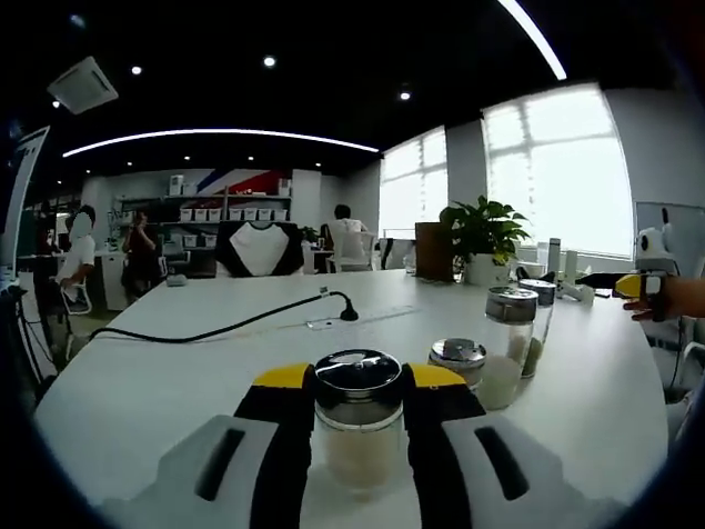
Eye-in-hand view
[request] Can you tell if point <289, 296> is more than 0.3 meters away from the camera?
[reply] Yes
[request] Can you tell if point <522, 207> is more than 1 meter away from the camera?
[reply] Yes
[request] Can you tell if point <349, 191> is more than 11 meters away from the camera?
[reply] No
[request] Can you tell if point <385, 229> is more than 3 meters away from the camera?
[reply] Yes
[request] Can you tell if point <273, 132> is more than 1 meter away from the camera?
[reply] Yes
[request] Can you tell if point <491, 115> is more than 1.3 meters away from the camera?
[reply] Yes
